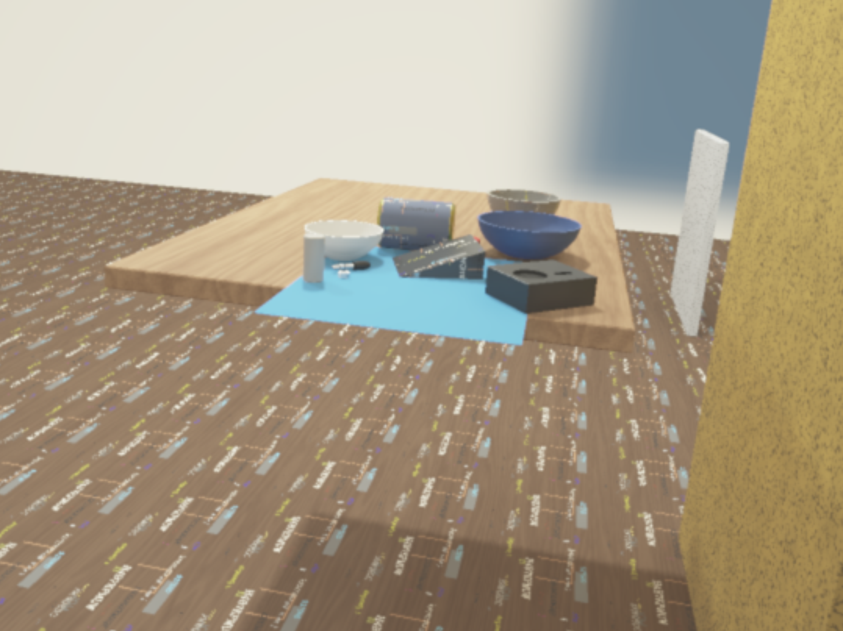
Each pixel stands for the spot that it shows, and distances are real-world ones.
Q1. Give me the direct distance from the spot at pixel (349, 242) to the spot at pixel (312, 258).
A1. 9.6 cm

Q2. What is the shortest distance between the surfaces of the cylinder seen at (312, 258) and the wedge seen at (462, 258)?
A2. 9.9 cm

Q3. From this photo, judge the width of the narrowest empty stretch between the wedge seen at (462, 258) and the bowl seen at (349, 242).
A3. 3.0 cm

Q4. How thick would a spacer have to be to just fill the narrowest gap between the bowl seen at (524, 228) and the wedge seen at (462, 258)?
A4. 3.2 cm

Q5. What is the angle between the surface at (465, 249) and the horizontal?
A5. 18°

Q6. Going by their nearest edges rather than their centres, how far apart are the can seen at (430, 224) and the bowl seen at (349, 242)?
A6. 0.7 cm

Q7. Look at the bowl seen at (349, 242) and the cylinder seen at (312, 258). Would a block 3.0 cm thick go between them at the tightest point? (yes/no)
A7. yes

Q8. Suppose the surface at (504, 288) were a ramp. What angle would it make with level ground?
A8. 90°

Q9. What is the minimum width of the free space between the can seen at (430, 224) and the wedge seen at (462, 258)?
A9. 0.9 cm

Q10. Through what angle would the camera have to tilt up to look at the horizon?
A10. 18°

